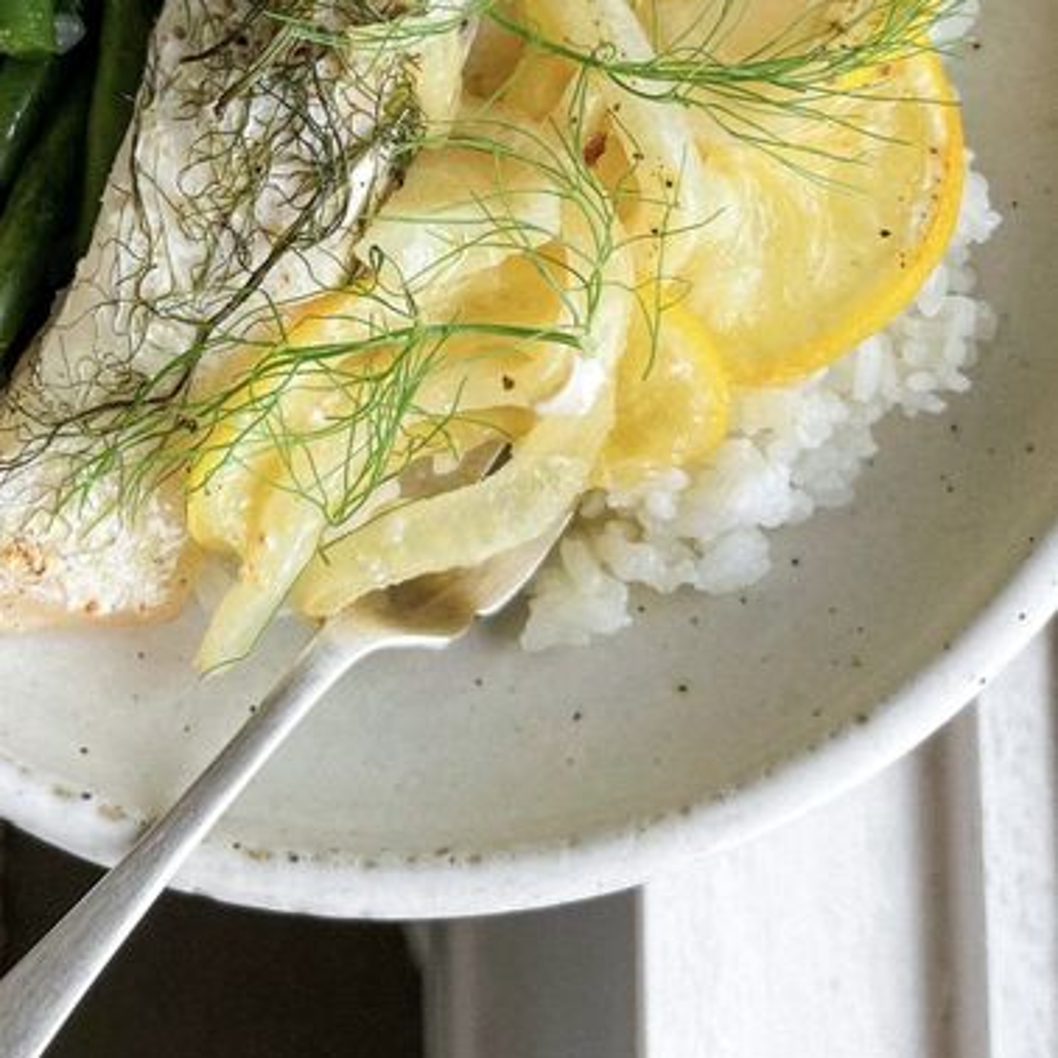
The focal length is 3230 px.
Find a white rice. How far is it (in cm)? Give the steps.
Location: (765, 460)
Endpoints: (524, 645), (995, 225)
Apparent size = √((995 − 524)² + (645 − 225)²) = 631 px
Physical size ≈ 8.6 cm
Distance from the camera = focal length × physical size / apparent size = 3230 × 8.6 / 631 = 44.0 cm
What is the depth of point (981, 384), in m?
0.45
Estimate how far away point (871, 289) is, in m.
0.43
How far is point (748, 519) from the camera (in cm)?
43.8
